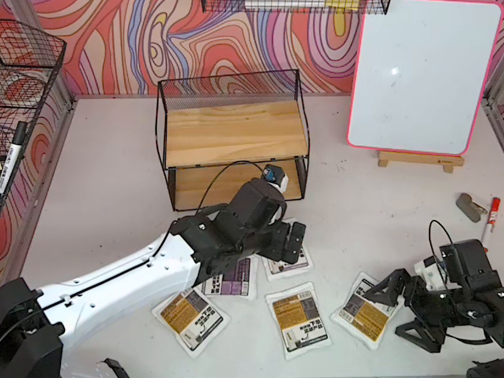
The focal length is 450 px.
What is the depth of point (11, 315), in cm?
42.8
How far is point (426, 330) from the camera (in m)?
0.734
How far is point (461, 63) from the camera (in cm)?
95.6
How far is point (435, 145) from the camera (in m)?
1.033
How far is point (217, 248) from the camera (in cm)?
57.6
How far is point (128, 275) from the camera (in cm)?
50.0
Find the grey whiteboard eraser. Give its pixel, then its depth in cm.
(464, 201), 100.1 cm
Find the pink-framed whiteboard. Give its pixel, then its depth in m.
(423, 66), 0.958 m
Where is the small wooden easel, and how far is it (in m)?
(447, 162), 1.030 m
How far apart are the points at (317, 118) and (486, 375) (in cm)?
68.4
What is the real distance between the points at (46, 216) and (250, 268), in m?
0.481
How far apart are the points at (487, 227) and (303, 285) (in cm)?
42.7
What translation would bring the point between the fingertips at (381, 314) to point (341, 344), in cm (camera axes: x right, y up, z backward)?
-7.2, -5.9, -0.8
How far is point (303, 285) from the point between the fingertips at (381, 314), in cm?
15.8
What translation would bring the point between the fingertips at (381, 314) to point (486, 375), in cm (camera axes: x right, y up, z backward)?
11.4, -3.0, 15.5
